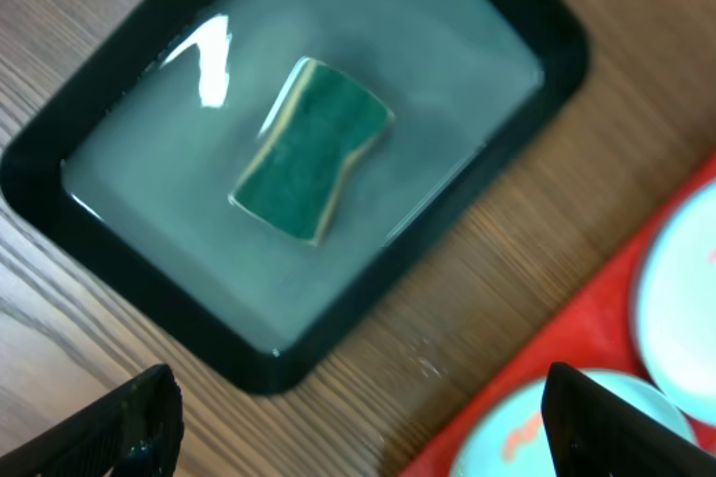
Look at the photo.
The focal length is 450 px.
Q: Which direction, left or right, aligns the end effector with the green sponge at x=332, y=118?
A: Left.
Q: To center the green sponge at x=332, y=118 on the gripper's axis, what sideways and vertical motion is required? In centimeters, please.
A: 2 cm to the left, then 2 cm up.
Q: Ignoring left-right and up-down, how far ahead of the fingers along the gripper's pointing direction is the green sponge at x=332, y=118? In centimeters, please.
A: 17 cm.
